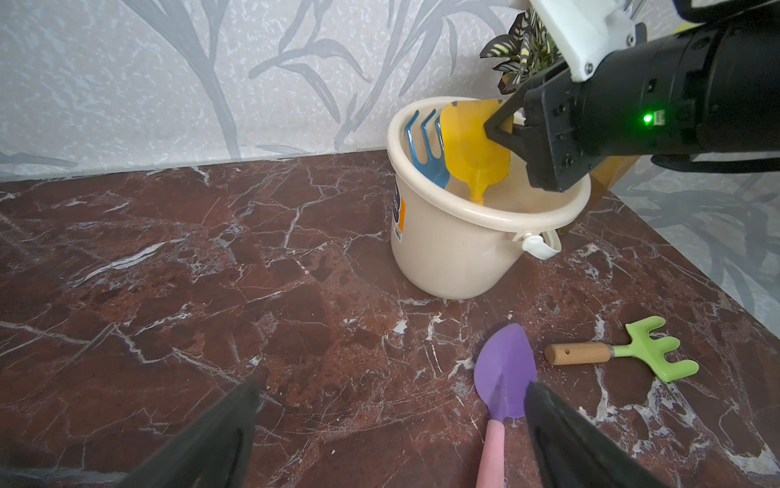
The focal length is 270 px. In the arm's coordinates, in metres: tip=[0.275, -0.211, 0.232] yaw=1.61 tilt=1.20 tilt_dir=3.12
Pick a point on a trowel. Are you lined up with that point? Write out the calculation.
Trowel: at (504, 371)
Spot straight below the gripper: (354, 463)
Gap right in the image ≈ 0.173 m
Gap up in the image ≈ 0.084 m
Image right, in the arm's axes = (cos(yaw), sin(yaw)) = (cos(1.61), sin(1.61)) = (-0.039, 0.999)
Image up, in the arm's axes = (-sin(yaw), cos(yaw)) = (-0.999, -0.039)
Move = gap right × image right + gap up × image up = 0.173 × (-0.039, 0.999) + 0.084 × (-0.999, -0.039) = (-0.091, 0.170) m
New position = tip + move = (0.275, -0.211) + (-0.091, 0.170) = (0.184, -0.041) m
Length of the move = √((-0.091)² + 0.170²) = 0.193 m
Lined up (within 0.02 m)? 0.193 ≥ 0.02, so no
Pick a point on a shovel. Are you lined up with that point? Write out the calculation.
Shovel: at (474, 143)
Spot straight below the gripper: (354, 463)
Gap right in the image ≈ 0.092 m
Gap up in the image ≈ 0.225 m
Image right, in the arm's axes = (cos(yaw), sin(yaw)) = (cos(1.61), sin(1.61)) = (-0.039, 0.999)
Image up, in the arm's axes = (-sin(yaw), cos(yaw)) = (-0.999, -0.039)
Move = gap right × image right + gap up × image up = 0.092 × (-0.039, 0.999) + 0.225 × (-0.999, -0.039) = (-0.228, 0.083) m
New position = tip + move = (0.275, -0.211) + (-0.228, 0.083) = (0.047, -0.128) m
Length of the move = √((-0.228)² + 0.083²) = 0.243 m
Lined up (within 0.02 m)? 0.243 ≥ 0.02, so no
